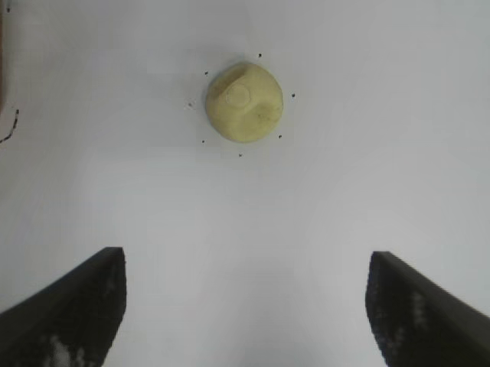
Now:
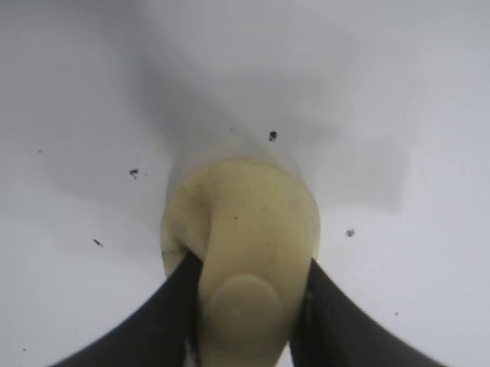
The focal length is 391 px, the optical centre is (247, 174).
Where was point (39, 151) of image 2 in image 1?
[168, 69]
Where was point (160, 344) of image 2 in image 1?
on the gripper
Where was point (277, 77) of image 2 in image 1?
[260, 35]
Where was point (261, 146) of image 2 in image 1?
[255, 63]
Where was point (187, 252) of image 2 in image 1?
on the gripper
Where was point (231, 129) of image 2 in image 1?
[243, 56]
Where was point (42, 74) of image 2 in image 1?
[172, 39]
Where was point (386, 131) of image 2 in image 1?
[304, 54]
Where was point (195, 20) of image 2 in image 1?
[229, 16]
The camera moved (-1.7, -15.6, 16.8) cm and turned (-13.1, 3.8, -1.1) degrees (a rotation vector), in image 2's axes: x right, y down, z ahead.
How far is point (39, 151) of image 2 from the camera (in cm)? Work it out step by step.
Same point in image 1: (168, 69)
Lens distortion: small
Corrected for the turn = (168, 69) rotated by (13.1, -3.8, 1.1) degrees = (135, -40)
Disparity in y = -40 - 151 = -191 px
Pixels from centre = -40 - 174 = -214 px
Depth = (focal length * move down - pixels from centre * move ahead) / disparity = (391 * (-15.6) - (-214) * 16.8) / (-191) = (-6099.6 - (-3595.2)) / (-191) = -2504.4 / (-191) = 13.1 cm
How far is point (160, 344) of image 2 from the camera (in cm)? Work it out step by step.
Same point in image 1: it moves with the camera, so can't triangulate
Estimated depth ~ 7.0 cm
